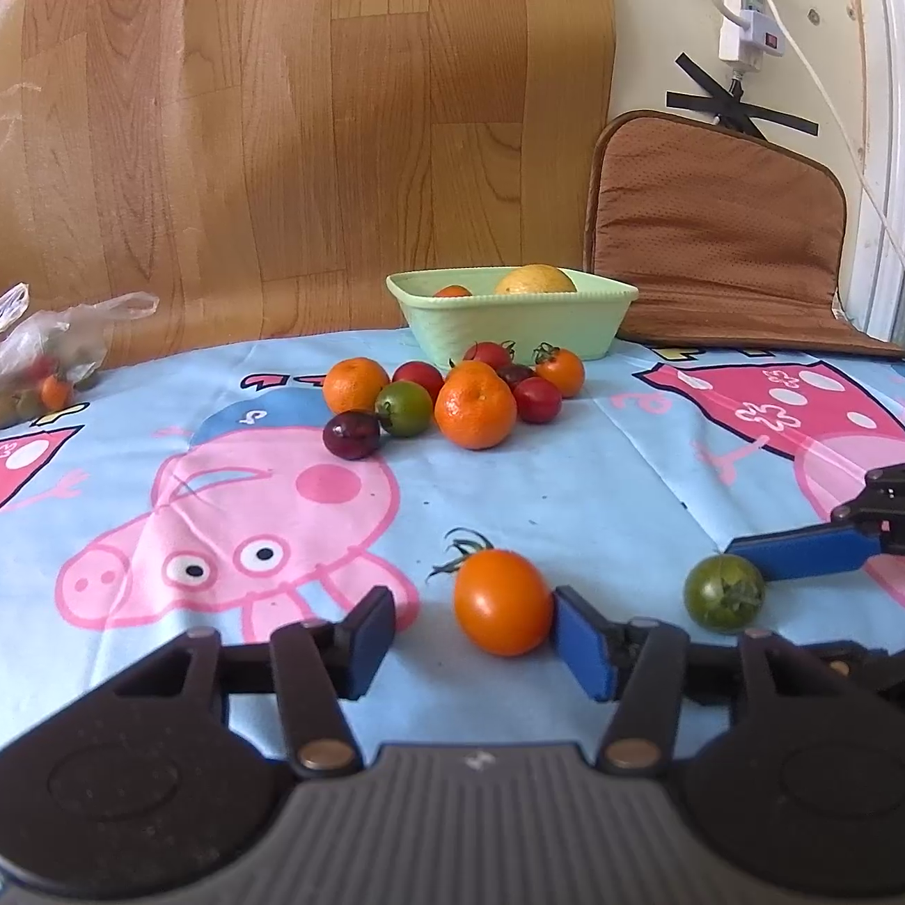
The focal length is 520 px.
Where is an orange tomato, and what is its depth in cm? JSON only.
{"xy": [503, 603], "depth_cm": 13.8}
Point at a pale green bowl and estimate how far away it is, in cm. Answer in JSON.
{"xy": [512, 317], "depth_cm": 32.9}
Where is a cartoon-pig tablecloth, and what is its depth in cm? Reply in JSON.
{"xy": [606, 488], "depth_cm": 22.7}
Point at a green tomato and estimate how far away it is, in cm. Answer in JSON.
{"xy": [725, 592], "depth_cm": 14.6}
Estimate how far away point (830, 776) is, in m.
0.046
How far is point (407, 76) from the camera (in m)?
0.367
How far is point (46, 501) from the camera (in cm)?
21.8
